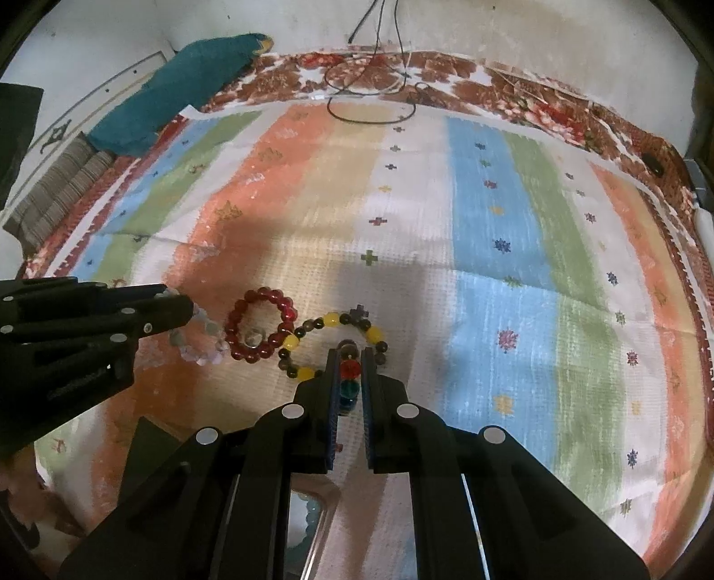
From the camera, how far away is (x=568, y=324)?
21.8 cm

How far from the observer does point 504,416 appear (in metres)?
0.183

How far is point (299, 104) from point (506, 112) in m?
0.463

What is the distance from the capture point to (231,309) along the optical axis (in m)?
0.244

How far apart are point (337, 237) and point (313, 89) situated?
496mm

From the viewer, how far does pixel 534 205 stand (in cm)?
30.9

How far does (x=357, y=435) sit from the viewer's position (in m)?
0.187

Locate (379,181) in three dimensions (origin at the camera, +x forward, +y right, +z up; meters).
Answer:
(0.330, 0.028, 0.136)

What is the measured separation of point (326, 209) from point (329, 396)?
0.254 m

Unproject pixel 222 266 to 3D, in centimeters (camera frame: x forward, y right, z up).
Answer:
(27.0, -14.3, 2.5)

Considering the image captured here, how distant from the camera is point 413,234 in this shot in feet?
0.916

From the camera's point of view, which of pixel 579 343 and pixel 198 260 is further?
pixel 198 260

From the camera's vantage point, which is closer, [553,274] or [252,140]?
[553,274]

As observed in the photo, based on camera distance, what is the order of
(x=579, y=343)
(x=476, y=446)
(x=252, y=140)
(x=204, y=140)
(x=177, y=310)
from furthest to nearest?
(x=204, y=140) > (x=252, y=140) > (x=579, y=343) > (x=177, y=310) > (x=476, y=446)

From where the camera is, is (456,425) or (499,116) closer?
(456,425)

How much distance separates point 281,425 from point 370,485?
14.3 cm

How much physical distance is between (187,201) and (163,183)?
0.398 ft

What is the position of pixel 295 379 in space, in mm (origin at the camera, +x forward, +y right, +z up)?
(212, -49, -72)

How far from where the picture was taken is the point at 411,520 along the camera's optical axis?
14.1cm

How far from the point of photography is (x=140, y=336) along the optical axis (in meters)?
0.090

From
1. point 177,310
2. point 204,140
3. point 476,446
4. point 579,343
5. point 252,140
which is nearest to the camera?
point 476,446

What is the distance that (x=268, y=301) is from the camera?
0.817 ft

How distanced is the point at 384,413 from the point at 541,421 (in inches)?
7.49
